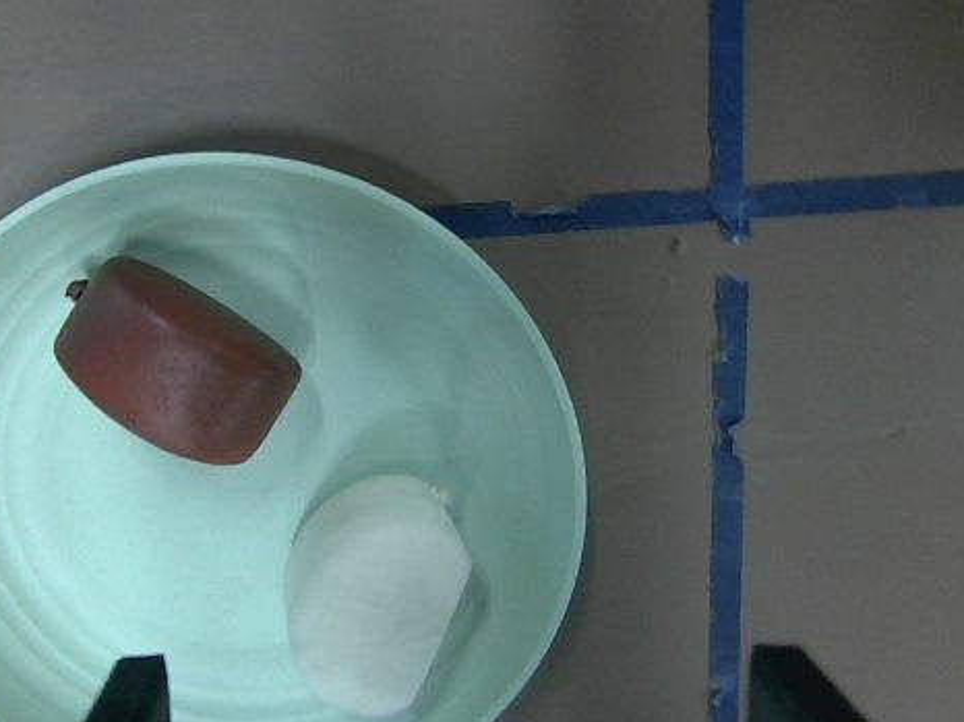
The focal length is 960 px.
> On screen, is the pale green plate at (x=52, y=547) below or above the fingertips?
above
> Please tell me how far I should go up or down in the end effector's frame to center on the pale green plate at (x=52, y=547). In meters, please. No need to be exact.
down: 0.02m
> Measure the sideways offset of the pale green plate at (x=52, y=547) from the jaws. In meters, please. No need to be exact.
left: 0.11m
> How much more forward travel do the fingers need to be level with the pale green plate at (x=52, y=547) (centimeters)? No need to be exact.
13cm
